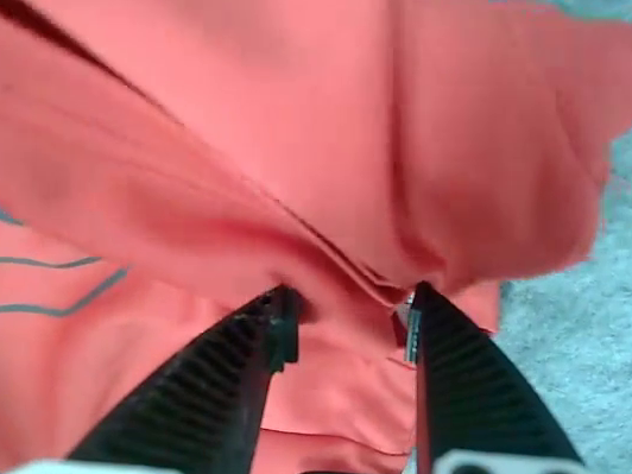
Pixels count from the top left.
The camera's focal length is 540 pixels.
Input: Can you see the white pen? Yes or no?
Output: No.
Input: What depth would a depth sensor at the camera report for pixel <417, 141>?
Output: I'd estimate 10.6 cm.
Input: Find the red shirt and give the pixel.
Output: <314, 131>
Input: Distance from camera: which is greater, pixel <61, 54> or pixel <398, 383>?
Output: That's pixel <398, 383>.
